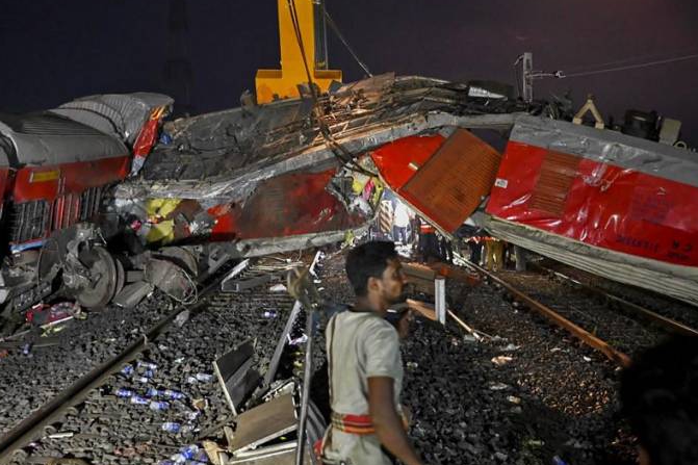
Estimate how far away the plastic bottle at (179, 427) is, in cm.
450.8
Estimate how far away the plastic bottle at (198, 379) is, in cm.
553.7
